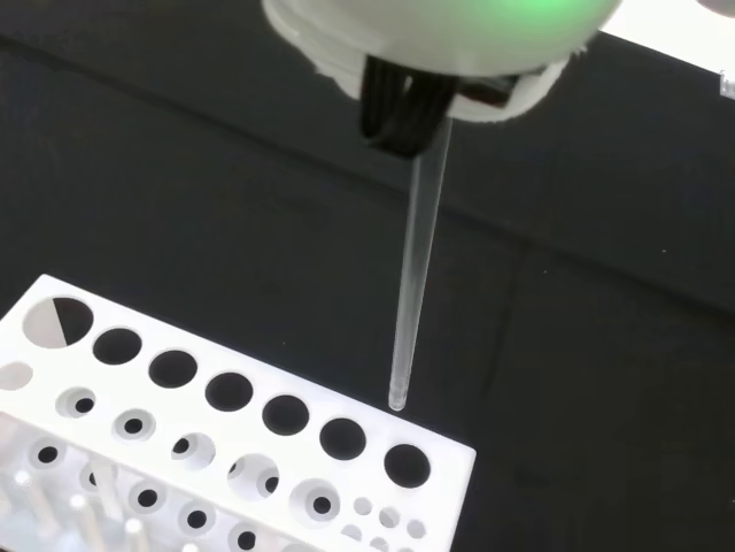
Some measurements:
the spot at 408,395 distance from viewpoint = 456 mm
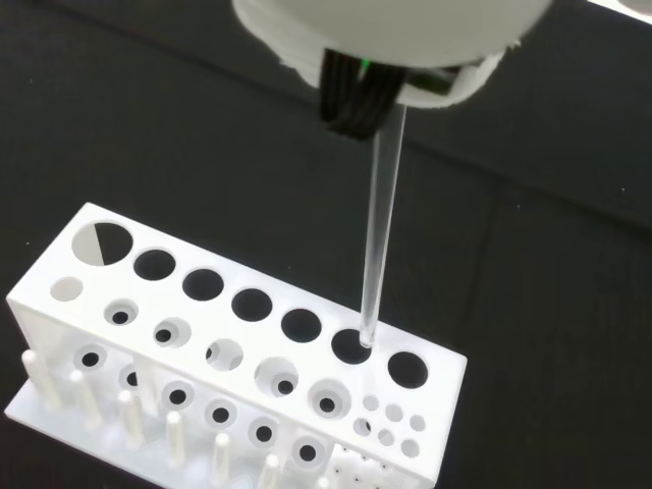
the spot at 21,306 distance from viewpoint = 322 mm
